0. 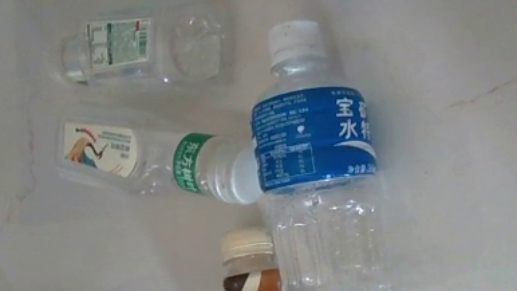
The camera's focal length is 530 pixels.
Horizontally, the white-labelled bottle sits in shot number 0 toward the left.
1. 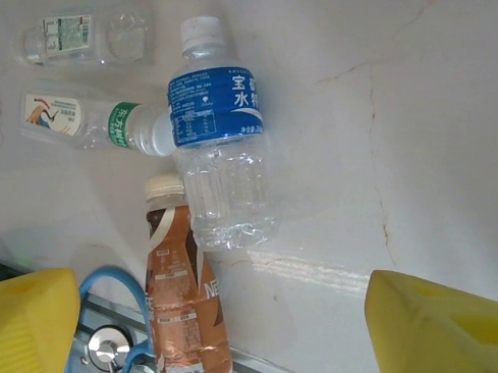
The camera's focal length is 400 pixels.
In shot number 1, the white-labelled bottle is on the left.
